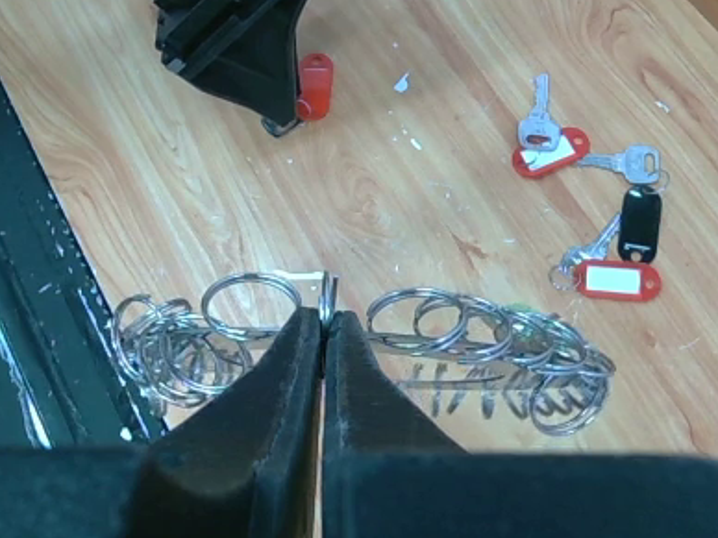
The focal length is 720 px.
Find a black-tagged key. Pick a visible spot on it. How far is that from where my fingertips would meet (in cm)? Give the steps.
Where the fingertips would meet: at (325, 328), depth ≈ 14.9 cm
Black-tagged key: at (644, 202), depth ≈ 41.9 cm
Ahead = object depth - fingertip depth = 41.9 - 14.9 = 27.0 cm
Right of the fingertips ≈ 17.4 cm
Down from the fingertips ≈ -3.8 cm
Straight-line distance = √(ahead² + right² + down²) = √(27.0² + 17.4² + (-3.8)²) = 32.3 cm
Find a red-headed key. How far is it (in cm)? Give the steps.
Location: (533, 165)
Edges: (515, 170), (587, 137)
Size in pixels = √((587 - 515)² + (170 - 137)²) = 79 px
Real size ≈ 4.9 cm
Depth = focal length × real size / size in pixels = 720 × 4.9 / 79 = 44.7 cm
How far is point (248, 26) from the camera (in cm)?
35.9
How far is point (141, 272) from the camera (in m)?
0.439
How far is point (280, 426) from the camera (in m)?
0.086
